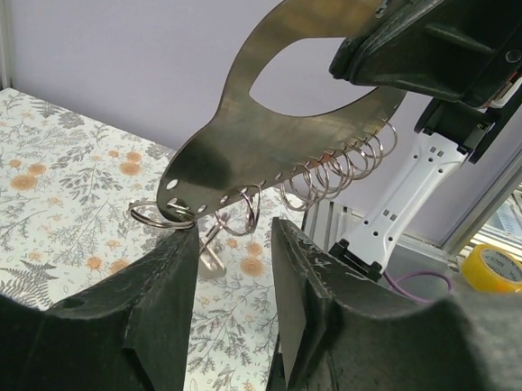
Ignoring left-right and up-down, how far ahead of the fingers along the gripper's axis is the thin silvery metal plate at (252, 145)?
Approx. 0.005 m.
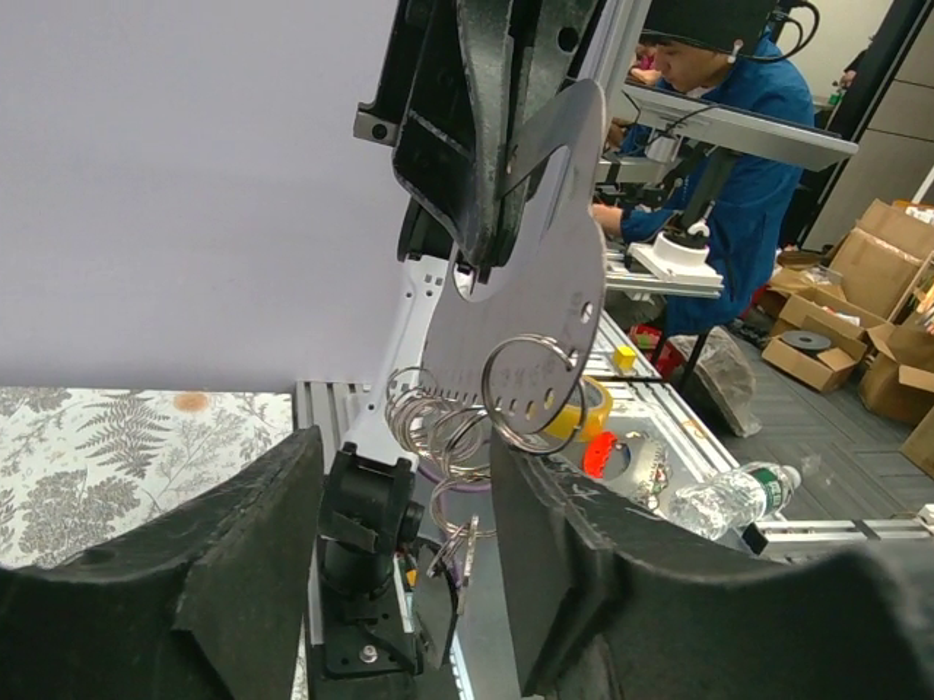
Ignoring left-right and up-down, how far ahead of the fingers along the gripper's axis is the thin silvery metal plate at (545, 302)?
Approx. 0.026 m.
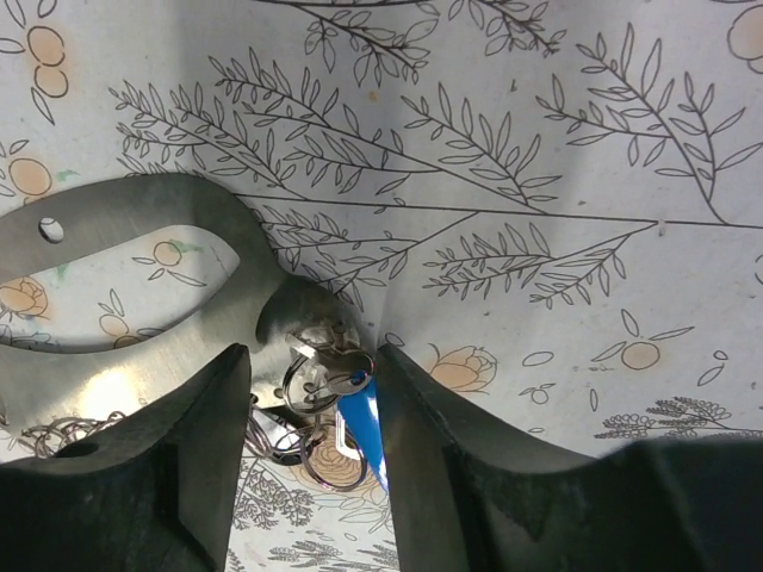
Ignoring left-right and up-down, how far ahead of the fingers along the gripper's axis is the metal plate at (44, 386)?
Approx. 0.009 m.
